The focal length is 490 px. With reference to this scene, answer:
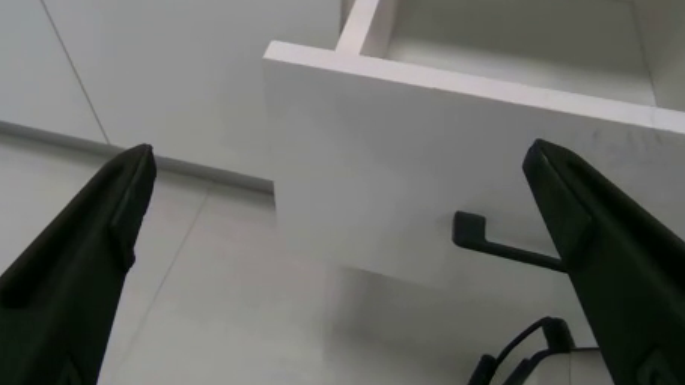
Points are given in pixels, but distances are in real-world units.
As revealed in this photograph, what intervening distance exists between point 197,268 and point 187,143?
0.191 metres

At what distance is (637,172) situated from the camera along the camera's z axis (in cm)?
27.8

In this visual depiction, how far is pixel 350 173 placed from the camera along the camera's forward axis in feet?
1.108

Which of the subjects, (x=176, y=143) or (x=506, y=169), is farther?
(x=176, y=143)

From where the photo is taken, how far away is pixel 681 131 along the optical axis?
25.4 centimetres

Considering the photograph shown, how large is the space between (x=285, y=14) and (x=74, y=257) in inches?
19.19

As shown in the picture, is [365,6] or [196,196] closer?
[365,6]

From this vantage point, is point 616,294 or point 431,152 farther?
point 431,152

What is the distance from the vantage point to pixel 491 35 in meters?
0.589

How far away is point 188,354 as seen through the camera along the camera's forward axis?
67.2cm

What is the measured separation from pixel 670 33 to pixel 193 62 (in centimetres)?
52.8

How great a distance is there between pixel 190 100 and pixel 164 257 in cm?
25.8

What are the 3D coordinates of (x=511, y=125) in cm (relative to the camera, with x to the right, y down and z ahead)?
(9.0, -3.6, 27.4)

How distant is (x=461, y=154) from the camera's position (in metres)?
0.300

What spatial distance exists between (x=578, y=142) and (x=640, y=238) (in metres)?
0.186

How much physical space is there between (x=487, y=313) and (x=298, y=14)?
0.494 meters

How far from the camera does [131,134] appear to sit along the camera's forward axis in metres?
0.746

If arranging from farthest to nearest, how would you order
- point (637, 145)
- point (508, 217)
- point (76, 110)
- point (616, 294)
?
point (76, 110) → point (508, 217) → point (637, 145) → point (616, 294)

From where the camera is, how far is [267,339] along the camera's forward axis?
27.17 inches

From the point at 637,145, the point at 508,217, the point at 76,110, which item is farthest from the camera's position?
the point at 76,110

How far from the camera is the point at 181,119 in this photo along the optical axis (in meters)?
0.694

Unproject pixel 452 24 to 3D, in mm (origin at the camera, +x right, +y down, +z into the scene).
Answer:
(129, -199, 599)

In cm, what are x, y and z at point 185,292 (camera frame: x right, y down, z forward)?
(-23.4, 15.0, 72.7)
